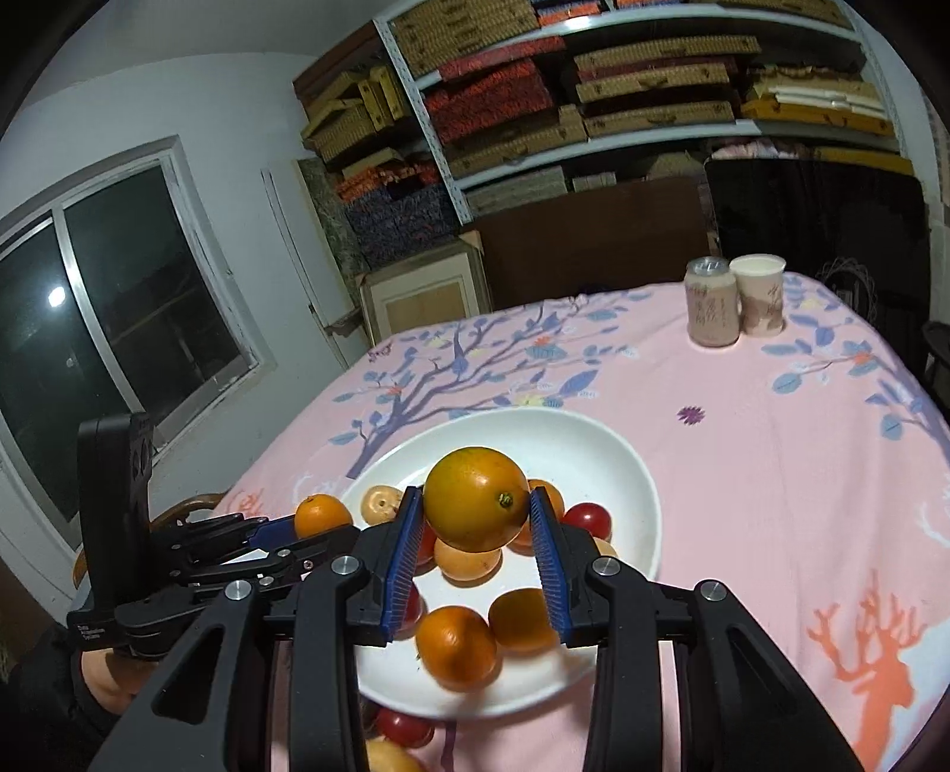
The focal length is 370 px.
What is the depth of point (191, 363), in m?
1.096
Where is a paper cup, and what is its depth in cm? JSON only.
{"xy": [759, 296], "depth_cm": 30.2}
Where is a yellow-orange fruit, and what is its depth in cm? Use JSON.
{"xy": [476, 499], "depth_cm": 11.4}
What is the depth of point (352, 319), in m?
1.661
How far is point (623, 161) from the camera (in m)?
1.002
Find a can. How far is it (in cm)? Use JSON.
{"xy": [711, 309], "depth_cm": 33.0}
